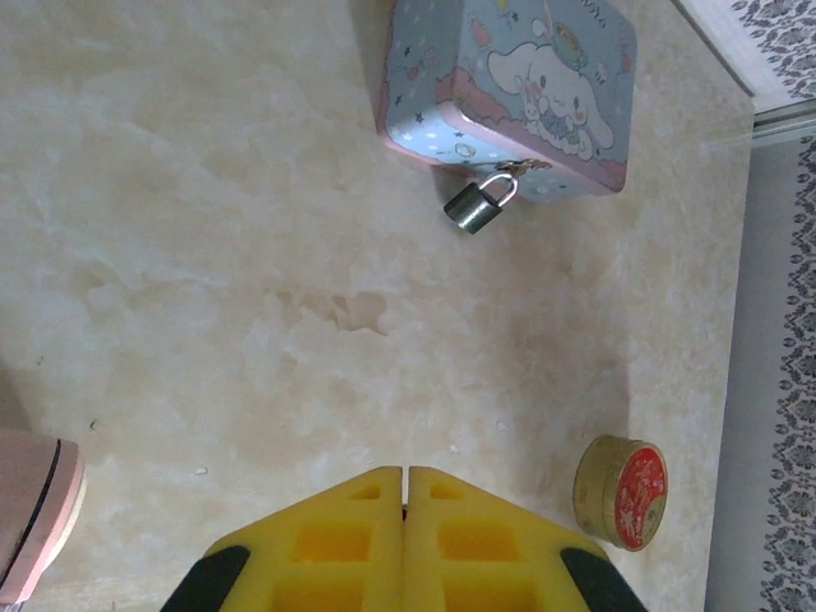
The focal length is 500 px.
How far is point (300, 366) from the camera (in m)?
0.293
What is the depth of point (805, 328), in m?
0.672
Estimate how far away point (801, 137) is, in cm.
72.2
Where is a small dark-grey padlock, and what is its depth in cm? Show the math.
Position in the image: (474, 207)
Opposite edges: (455, 222), (514, 174)
Size in the image = √((514 − 455)² + (222 − 174)²) = 76 px
Physical size ≈ 5.1 cm
Depth = focal length × physical size / size in the image = 500 × 5.1 / 76 = 33.6 cm
